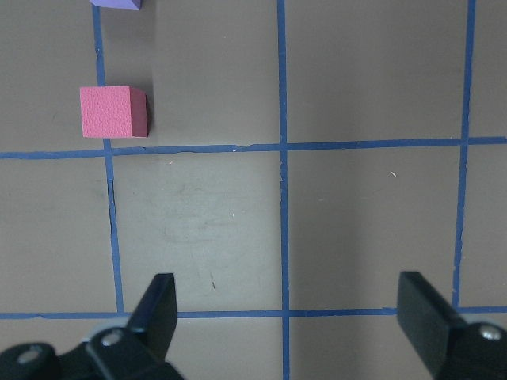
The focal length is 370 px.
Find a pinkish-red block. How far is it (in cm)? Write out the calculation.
Location: (113, 110)
Opposite edges: (81, 113), (145, 111)
Apparent size = sqrt((145 - 81)^2 + (113 - 111)^2) = 64 px
Actual size ≈ 7.6 cm
Distance from the camera = focal length * actual size / apparent size = 370 * 7.6 / 64 = 43.9 cm
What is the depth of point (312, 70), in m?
0.485
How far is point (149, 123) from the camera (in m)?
0.501
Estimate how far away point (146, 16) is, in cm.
48.2
